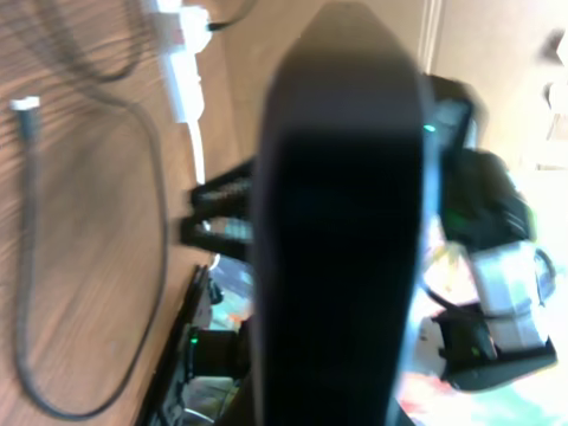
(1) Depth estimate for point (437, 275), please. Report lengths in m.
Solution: It's 1.172 m away.
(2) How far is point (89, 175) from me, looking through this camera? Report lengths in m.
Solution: Somewhere near 0.355 m.
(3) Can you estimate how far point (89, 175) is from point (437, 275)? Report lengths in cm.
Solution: Just about 106.9 cm.
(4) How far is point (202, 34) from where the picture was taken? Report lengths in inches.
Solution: The depth is 19.2 in.
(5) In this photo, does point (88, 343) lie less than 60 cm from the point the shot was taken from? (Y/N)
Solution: Y
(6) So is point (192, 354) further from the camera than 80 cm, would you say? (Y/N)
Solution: N
